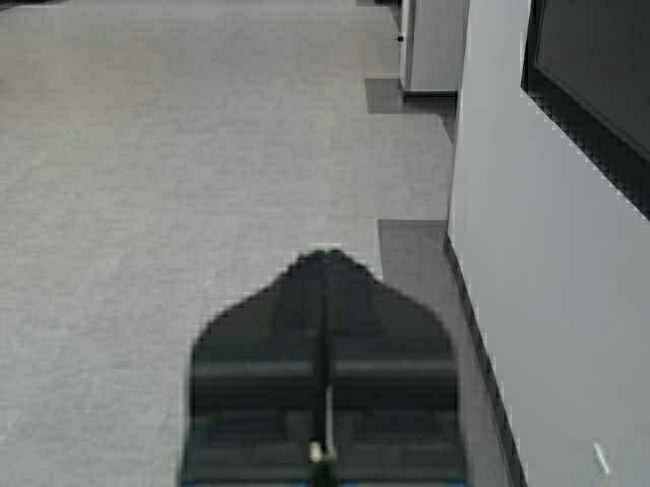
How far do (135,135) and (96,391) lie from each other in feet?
8.306

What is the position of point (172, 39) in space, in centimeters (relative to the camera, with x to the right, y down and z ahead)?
(-199.8, -211.3, 732.1)

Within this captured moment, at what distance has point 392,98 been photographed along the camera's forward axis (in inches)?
197.11

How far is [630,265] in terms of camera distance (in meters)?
1.046

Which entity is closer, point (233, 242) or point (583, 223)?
point (583, 223)

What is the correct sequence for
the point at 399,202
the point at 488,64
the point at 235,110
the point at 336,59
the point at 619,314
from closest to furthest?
the point at 619,314, the point at 488,64, the point at 399,202, the point at 235,110, the point at 336,59

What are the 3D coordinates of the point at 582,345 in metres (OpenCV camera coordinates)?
(0.436, 0.223, 1.237)

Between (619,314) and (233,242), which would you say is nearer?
(619,314)

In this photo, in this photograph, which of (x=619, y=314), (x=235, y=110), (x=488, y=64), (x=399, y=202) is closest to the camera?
(x=619, y=314)

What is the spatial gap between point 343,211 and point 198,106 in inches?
85.16

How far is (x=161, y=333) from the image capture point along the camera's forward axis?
217.9 cm

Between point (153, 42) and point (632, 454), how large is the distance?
23.275 feet

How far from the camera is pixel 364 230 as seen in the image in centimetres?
288.9

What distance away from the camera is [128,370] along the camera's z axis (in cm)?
200.4

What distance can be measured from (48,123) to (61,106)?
1.501 feet

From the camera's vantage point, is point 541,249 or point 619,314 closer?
point 619,314

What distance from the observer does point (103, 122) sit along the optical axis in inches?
173.59

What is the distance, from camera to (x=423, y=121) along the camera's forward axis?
445.1cm

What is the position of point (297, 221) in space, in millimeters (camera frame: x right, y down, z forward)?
(-245, -27, 2971)

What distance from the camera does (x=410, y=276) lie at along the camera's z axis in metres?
2.524

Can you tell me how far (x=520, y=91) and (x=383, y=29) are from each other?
6616 millimetres

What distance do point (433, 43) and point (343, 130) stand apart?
1.071m

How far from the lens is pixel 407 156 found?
378.4 cm
